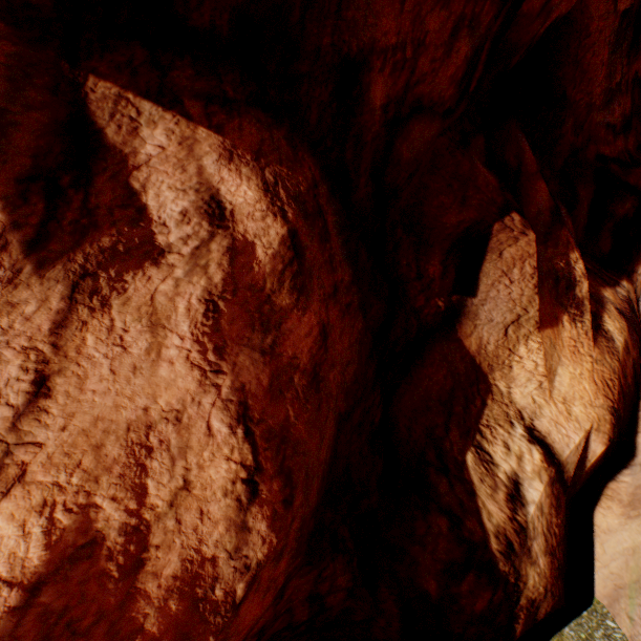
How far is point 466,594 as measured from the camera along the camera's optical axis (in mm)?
3328

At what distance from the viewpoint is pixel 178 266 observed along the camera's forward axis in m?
2.18

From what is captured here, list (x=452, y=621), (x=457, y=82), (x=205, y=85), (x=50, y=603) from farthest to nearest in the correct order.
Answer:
(x=457, y=82) > (x=452, y=621) > (x=205, y=85) > (x=50, y=603)

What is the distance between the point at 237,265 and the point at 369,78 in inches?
99.7

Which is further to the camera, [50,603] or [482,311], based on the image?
[482,311]

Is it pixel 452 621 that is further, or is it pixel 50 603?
pixel 452 621

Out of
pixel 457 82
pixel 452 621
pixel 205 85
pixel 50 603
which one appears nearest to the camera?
pixel 50 603

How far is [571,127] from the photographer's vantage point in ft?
23.2

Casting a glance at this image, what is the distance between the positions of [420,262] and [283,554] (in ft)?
10.5

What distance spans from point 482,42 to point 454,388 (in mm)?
4110

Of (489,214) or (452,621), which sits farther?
(489,214)

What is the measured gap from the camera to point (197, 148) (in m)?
2.44

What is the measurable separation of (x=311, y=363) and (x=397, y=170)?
8.40ft

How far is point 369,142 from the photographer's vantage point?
11.7 feet

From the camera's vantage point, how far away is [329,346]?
109 inches

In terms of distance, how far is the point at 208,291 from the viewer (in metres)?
2.21

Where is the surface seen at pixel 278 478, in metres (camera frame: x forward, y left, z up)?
(2.05, 0.26, -0.96)

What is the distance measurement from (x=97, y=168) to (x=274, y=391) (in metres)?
1.80

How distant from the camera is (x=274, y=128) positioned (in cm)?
304

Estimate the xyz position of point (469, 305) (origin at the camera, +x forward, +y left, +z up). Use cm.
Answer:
(411, -182, 18)

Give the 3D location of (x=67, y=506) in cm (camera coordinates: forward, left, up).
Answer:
(158, 119, -87)

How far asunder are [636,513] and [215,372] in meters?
5.69

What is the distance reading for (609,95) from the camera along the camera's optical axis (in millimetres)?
7619
